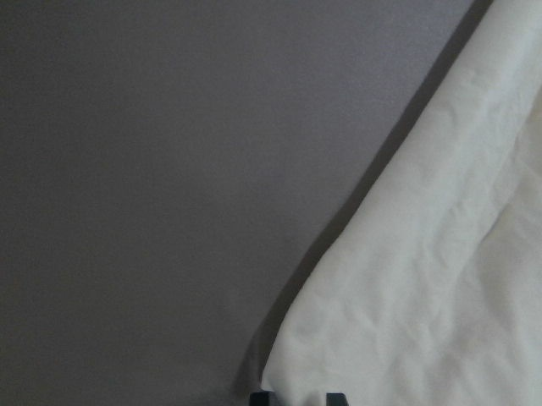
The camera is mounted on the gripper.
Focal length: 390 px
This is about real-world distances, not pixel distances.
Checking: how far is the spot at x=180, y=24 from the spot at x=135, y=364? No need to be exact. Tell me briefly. Roughly 127 mm.
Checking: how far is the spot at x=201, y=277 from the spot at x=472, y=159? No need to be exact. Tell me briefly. Roughly 137 mm.
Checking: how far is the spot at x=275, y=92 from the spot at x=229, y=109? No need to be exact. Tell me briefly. Roughly 20 mm.
